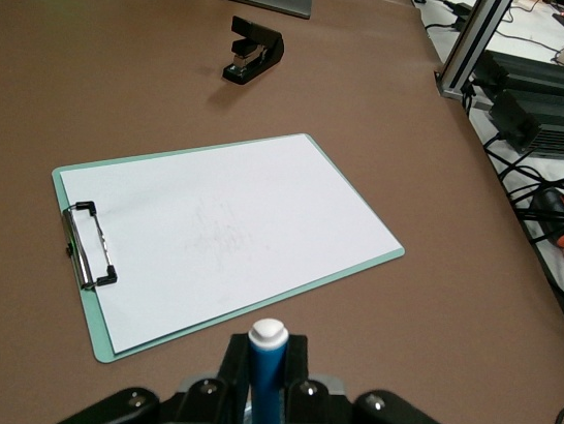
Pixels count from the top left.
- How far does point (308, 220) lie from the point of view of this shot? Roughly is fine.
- roughly 43 cm
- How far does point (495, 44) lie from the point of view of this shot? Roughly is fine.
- roughly 106 cm
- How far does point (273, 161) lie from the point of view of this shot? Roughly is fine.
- roughly 49 cm
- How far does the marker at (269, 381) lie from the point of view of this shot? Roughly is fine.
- roughly 14 cm
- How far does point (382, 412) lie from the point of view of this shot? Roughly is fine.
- roughly 10 cm
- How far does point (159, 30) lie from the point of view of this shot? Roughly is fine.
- roughly 68 cm
